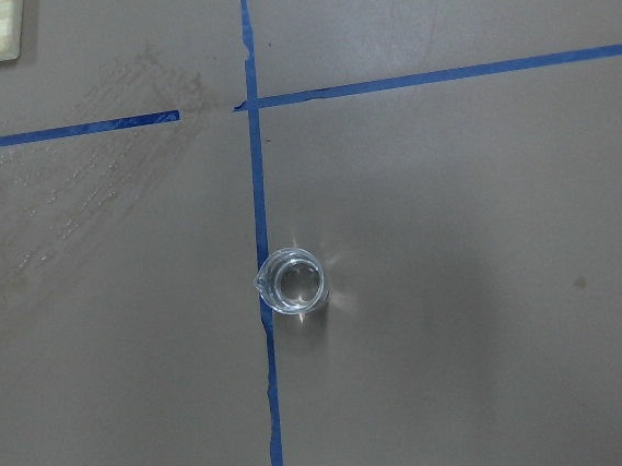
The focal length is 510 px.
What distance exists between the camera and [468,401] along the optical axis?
398mm

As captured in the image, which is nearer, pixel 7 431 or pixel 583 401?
pixel 583 401

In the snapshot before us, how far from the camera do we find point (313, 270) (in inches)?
16.59

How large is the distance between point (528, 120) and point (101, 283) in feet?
1.313

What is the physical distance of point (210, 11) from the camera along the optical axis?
1.594ft

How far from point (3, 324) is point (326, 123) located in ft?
1.133

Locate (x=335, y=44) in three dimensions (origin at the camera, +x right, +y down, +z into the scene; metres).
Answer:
(0.022, -0.174, 0.462)

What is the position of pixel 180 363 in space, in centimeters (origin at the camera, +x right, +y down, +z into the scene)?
(-11.1, 11.2, 43.5)

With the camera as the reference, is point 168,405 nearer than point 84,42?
Yes

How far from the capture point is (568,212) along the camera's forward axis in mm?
409

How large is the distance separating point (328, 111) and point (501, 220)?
177 mm

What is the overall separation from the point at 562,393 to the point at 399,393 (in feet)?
0.407

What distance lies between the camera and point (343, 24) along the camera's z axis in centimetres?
46.3

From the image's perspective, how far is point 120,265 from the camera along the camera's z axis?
45.7 cm

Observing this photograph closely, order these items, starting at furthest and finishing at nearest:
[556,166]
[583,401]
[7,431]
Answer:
[7,431] → [556,166] → [583,401]

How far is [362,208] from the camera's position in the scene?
434 mm

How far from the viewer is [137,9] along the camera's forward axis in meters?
0.498

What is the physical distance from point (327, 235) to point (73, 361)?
249mm

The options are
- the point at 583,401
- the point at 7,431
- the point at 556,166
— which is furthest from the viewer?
the point at 7,431

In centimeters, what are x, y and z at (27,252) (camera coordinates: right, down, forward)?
(-26.3, 1.8, 47.2)

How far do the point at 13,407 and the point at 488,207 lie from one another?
44.6cm

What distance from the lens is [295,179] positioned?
1.466ft
